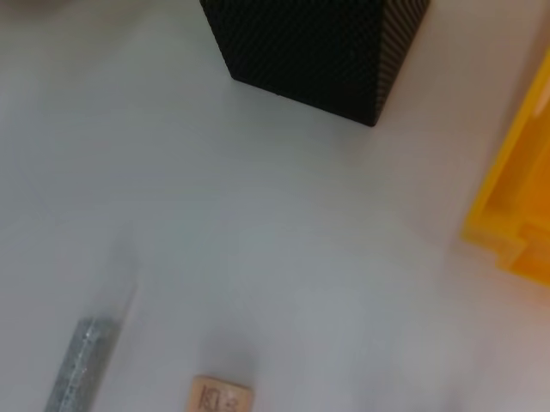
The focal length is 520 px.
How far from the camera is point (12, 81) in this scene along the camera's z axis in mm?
255

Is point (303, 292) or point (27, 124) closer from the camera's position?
point (303, 292)

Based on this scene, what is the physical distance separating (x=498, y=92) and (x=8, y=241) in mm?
218

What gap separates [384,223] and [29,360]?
15.3 cm

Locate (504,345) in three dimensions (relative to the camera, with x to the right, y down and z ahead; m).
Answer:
(0.080, 0.050, 0.188)

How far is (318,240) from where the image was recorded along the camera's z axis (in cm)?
21.0

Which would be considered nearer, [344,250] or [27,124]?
[344,250]

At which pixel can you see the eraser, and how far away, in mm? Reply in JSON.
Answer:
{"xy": [220, 396], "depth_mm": 186}

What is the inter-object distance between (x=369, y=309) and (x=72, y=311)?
0.12 m

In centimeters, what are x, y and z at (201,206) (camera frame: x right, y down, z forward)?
(-3.4, 0.0, 22.2)

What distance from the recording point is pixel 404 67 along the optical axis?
0.23 m

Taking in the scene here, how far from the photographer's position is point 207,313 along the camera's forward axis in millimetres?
207

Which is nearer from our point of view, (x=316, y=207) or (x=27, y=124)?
(x=316, y=207)

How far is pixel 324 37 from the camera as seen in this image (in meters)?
0.18

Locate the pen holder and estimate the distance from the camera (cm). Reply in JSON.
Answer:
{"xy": [318, 44], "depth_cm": 18.2}

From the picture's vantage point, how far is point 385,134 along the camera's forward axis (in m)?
0.22

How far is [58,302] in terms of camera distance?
0.22 metres

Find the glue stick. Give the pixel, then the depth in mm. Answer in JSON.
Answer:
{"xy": [87, 364], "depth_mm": 196}

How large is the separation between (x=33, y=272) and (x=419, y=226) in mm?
162

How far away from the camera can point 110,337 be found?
8.05 inches
